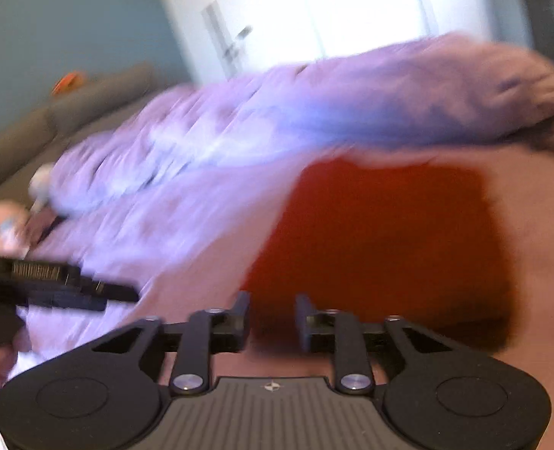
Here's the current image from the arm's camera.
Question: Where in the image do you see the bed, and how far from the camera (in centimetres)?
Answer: (191, 241), 41.3 centimetres

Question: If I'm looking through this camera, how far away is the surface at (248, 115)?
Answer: 65.8 centimetres

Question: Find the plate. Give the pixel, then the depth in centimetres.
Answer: no plate in this image

